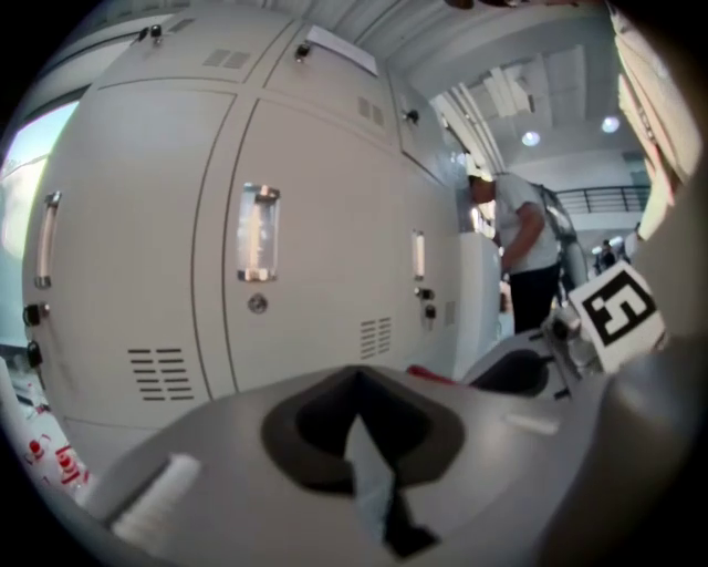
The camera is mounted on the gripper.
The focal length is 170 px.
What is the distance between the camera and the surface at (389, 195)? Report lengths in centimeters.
28.1 cm or so.
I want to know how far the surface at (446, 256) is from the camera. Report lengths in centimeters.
Somewhere near 41.6 cm.
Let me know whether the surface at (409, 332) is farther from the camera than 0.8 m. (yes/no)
no
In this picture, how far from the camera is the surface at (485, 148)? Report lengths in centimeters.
Roughly 330.5 cm from the viewpoint.
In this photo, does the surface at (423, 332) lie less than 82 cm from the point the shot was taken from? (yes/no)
yes
